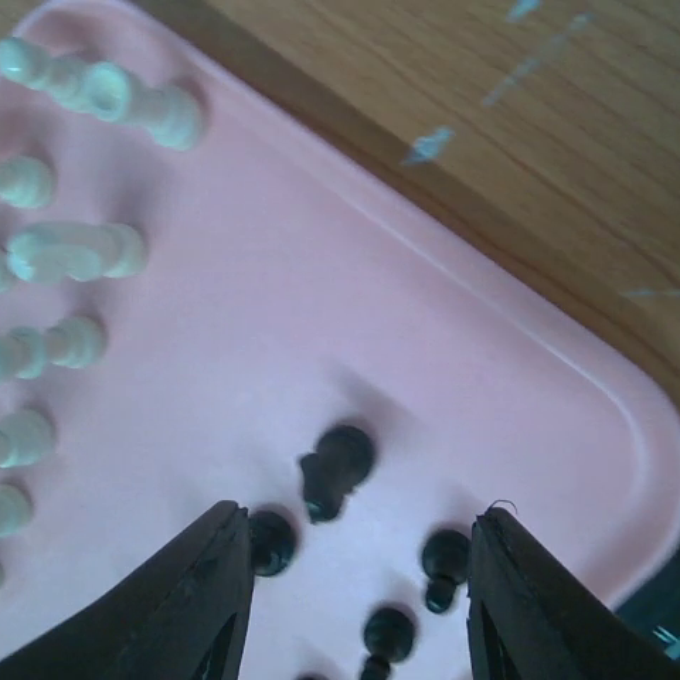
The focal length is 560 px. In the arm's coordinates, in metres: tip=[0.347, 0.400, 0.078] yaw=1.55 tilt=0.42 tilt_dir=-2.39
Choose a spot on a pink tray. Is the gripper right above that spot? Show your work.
Pink tray: at (299, 303)
Spot straight below the gripper: (430, 432)
Error right in the image ≈ -0.039 m
Error up in the image ≈ 0.033 m
Image right, in the arm's axes = (cos(yaw), sin(yaw)) = (cos(1.55), sin(1.55)) = (0.021, 1.000)
Image up, in the arm's axes = (-sin(yaw), cos(yaw)) = (-1.000, 0.021)
Move = error right · image right + error up · image up = -0.039 · (0.021, 1.000) + 0.033 · (-1.000, 0.021) = (-0.034, -0.038) m
Goal = tip + move = (0.347, 0.400) + (-0.034, -0.038) = (0.313, 0.362) m
Distance to move = √((-0.034)² + (-0.038)²) = 0.051 m
Lined up (within 0.02 m)? 0.051 ≥ 0.02, so no
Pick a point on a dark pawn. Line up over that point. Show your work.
Dark pawn: at (388, 636)
Spot straight below the gripper: (430, 432)
Error right in the image ≈ -0.010 m
Error up in the image ≈ -0.061 m
Image right, in the arm's axes = (cos(yaw), sin(yaw)) = (cos(1.55), sin(1.55)) = (0.021, 1.000)
Image up, in the arm's axes = (-sin(yaw), cos(yaw)) = (-1.000, 0.021)
Move = error right · image right + error up · image up = -0.010 · (0.021, 1.000) + (-0.061) · (-1.000, 0.021) = (0.061, -0.011) m
Goal = tip + move = (0.347, 0.400) + (0.061, -0.011) = (0.408, 0.389) m
Distance to move = √(0.061² + (-0.011)²) = 0.062 m
Already lined up (within 0.02 m)? 0.062 ≥ 0.02, so no
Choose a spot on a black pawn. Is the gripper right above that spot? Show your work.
Black pawn: at (445, 553)
Spot straight below the gripper: (430, 432)
Error right in the image ≈ 0.006 m
Error up in the image ≈ -0.033 m
Image right, in the arm's axes = (cos(yaw), sin(yaw)) = (cos(1.55), sin(1.55)) = (0.021, 1.000)
Image up, in the arm's axes = (-sin(yaw), cos(yaw)) = (-1.000, 0.021)
Move = error right · image right + error up · image up = 0.006 · (0.021, 1.000) + (-0.033) · (-1.000, 0.021) = (0.033, 0.005) m
Goal = tip + move = (0.347, 0.400) + (0.033, 0.005) = (0.380, 0.405) m
Distance to move = √(0.033² + 0.005²) = 0.033 m
Lined up (within 0.02 m)? 0.033 ≥ 0.02, so no
